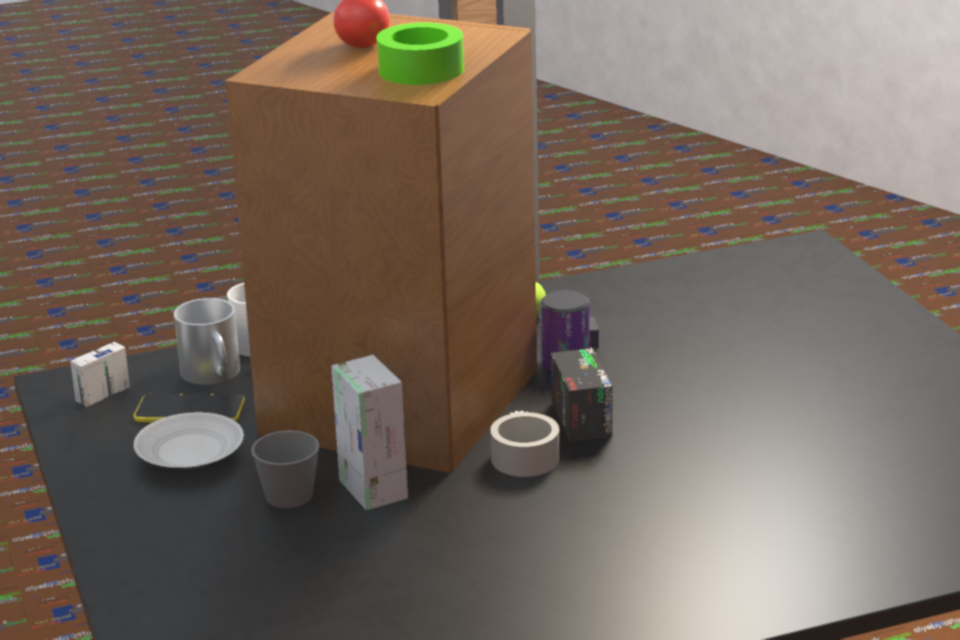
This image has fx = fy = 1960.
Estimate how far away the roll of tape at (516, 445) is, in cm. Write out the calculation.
Actual span ~ 9.3 cm
Edges: (491, 445), (558, 445)
Span in the image = 558 - 491 = 67 px
Distance from the camera = focal length * actual span / span in the image = 1960 * 9.3 / 67 = 272.1 cm
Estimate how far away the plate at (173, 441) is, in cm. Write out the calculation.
Actual span ~ 15.2 cm
Edges: (135, 441), (241, 441)
Span in the image = 241 - 135 = 106 px
Distance from the camera = focal length * actual span / span in the image = 1960 * 15.2 / 106 = 281.1 cm
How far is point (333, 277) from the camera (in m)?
2.665
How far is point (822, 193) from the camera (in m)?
5.343
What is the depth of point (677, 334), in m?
3.088
